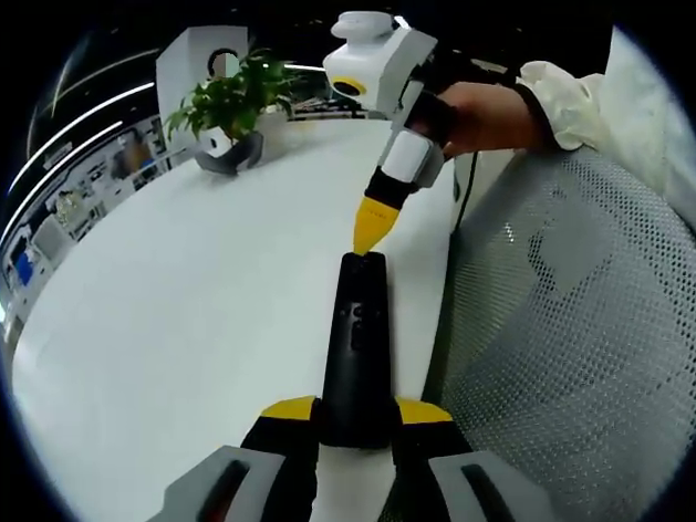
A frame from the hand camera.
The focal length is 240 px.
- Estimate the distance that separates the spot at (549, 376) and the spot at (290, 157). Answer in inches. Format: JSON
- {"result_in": 24.0}
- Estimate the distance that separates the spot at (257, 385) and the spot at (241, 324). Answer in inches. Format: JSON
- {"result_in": 2.2}
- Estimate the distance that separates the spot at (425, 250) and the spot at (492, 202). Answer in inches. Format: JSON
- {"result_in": 3.4}
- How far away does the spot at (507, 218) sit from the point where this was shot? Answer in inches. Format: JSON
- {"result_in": 6.5}
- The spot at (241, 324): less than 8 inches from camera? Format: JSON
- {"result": true}
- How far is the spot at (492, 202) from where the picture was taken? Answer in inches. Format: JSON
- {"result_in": 7.6}
